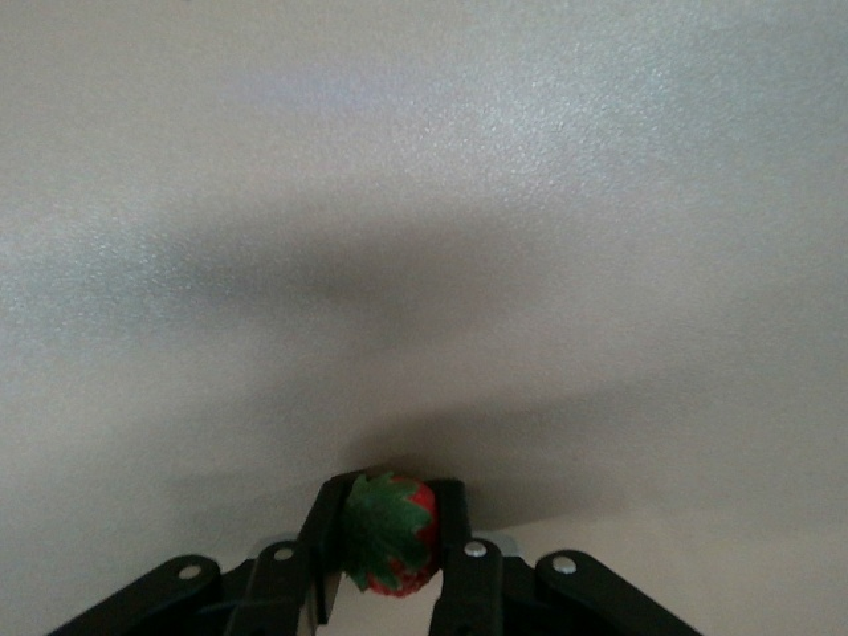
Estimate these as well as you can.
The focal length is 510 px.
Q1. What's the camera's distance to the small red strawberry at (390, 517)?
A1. Maybe 13.2 cm.

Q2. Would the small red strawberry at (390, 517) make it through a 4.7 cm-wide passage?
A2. yep

